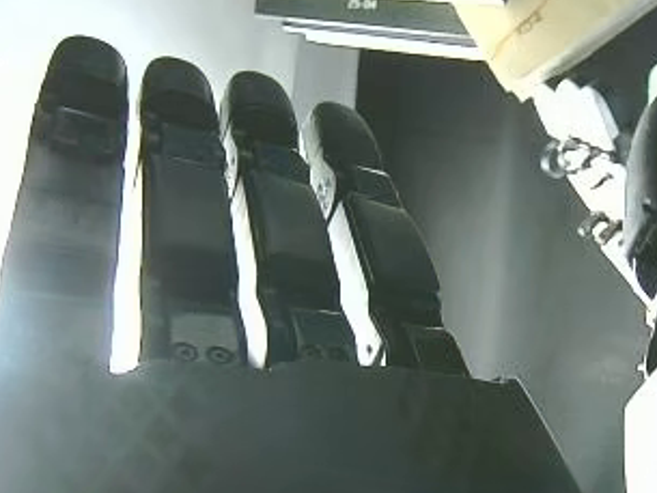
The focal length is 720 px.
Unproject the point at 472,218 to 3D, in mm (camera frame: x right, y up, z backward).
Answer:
(178, 35, -886)

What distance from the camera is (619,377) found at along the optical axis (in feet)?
2.694

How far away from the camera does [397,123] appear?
92.3 cm

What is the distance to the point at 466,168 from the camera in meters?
0.895

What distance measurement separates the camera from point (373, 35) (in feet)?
1.620

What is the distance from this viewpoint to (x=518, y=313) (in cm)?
86.0

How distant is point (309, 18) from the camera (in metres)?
0.472

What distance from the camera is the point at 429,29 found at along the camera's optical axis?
18.50 inches

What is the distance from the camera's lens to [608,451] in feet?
2.689

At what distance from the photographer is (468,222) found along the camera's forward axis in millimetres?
887
